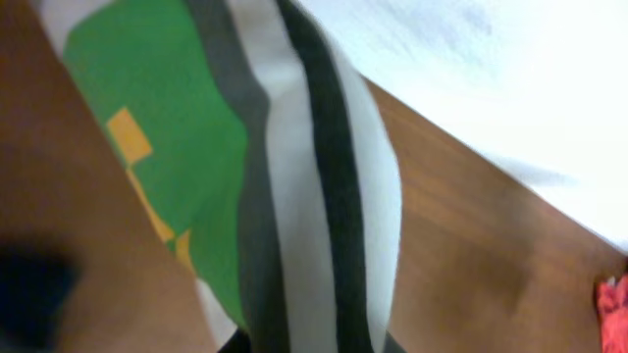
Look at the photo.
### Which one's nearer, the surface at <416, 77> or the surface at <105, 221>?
The surface at <105, 221> sits closer.

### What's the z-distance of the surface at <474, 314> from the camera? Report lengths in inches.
Somewhere near 20.5 inches.

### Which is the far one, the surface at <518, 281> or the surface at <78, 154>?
The surface at <518, 281> is the farther one.

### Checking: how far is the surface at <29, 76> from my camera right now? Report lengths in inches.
It's about 11.5 inches away.

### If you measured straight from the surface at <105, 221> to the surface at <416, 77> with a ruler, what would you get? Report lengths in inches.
Straight line: 15.8 inches.

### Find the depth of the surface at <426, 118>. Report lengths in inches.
The surface at <426, 118> sits about 20.0 inches away.

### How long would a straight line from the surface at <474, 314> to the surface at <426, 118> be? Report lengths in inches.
Looks like 13.1 inches.

